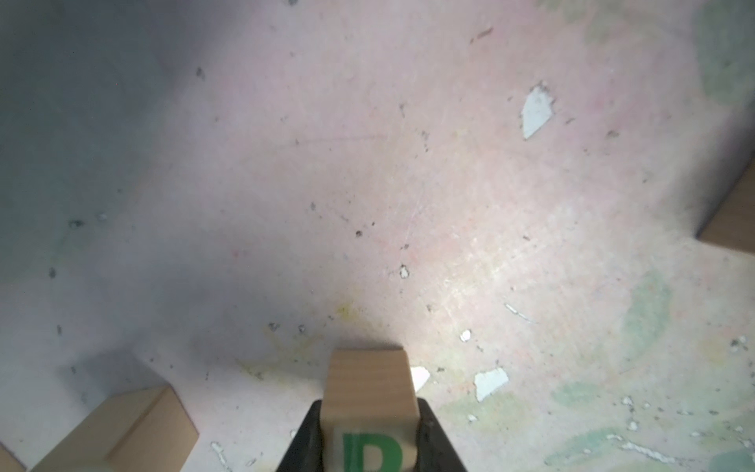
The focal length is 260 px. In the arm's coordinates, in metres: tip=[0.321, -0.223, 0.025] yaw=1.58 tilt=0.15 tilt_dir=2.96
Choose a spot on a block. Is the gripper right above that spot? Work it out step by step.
Block: pixel (137, 435)
Where the gripper would land: (369, 402)
Offset right in the image: about -0.076 m
Offset up in the image: about -0.001 m
Image right, in the arm's axes = (cos(yaw), sin(yaw)) = (cos(1.58), sin(1.58)) = (-0.009, 1.000)
Image up, in the arm's axes = (-sin(yaw), cos(yaw)) = (-1.000, -0.009)
Move = offset right * image right + offset up * image up = -0.076 * (-0.009, 1.000) + (-0.001) * (-1.000, -0.009) = (0.002, -0.076) m
Goal = tip + move = (0.321, -0.223) + (0.002, -0.076) = (0.323, -0.299) m
Distance to move = sqrt(0.002^2 + (-0.076)^2) = 0.076 m
Lined up (within 0.02 m)? 0.076 >= 0.02, so no
